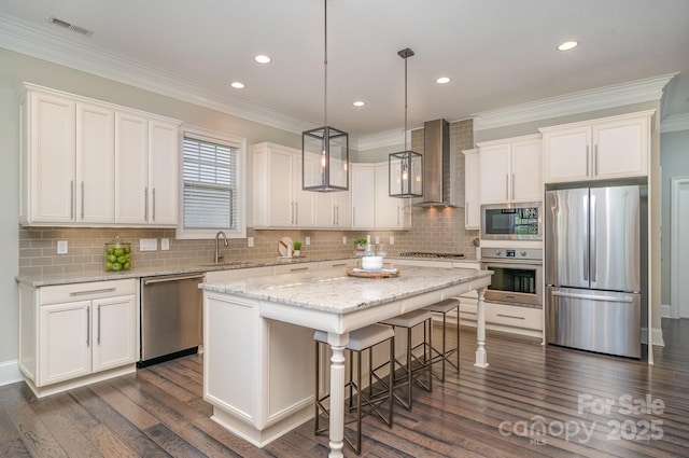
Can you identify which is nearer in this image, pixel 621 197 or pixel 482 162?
pixel 621 197

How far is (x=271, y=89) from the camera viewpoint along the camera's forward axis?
440cm

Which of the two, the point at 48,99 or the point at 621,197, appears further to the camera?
the point at 621,197

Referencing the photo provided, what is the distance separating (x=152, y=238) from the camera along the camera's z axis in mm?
3930

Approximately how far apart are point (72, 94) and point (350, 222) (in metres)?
4.03

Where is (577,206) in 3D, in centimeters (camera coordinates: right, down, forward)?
(252, -24, 401)

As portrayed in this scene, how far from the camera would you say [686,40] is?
3.21 metres

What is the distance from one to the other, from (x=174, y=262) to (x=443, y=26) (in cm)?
354

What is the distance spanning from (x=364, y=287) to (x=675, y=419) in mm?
2287

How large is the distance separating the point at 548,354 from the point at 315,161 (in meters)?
3.17

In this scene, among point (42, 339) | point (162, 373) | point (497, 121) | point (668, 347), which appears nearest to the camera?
point (42, 339)

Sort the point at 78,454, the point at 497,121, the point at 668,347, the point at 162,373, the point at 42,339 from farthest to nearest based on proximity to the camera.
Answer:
the point at 497,121 → the point at 668,347 → the point at 162,373 → the point at 42,339 → the point at 78,454

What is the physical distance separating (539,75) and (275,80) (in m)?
2.87

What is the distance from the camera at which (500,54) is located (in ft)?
11.4

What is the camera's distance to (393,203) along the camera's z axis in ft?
19.9

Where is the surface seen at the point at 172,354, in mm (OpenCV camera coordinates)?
(-1680, 1222, 3627)

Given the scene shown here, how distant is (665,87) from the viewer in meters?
4.17

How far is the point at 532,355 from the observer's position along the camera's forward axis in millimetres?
3873

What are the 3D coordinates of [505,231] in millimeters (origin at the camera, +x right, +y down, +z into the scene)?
(2042, 27, 4703)

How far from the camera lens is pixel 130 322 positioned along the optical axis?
10.7 ft

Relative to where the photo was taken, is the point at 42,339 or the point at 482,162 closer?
the point at 42,339

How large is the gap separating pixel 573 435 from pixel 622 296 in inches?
84.1

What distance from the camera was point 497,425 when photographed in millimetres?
2422
